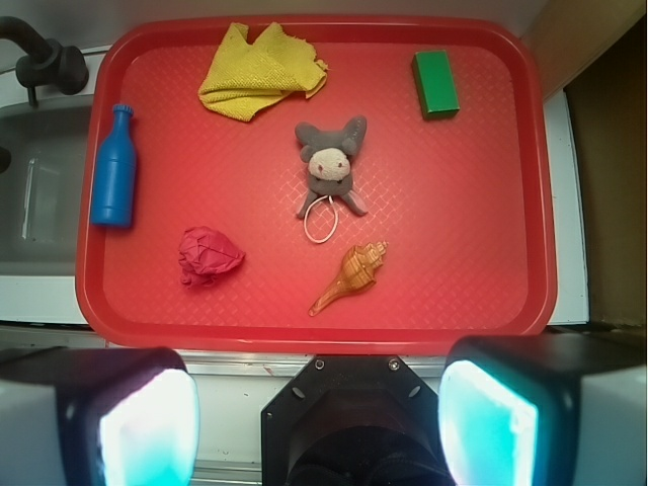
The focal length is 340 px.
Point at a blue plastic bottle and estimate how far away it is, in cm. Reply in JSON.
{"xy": [113, 183], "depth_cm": 28.2}
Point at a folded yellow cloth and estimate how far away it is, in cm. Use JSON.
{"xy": [259, 70], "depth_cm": 29.8}
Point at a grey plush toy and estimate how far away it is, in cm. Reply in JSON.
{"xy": [329, 167], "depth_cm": 26.5}
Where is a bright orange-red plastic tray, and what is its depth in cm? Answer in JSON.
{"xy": [525, 201], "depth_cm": 29.2}
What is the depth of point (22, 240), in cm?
31.3
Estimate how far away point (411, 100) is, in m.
0.306
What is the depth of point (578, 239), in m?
0.293
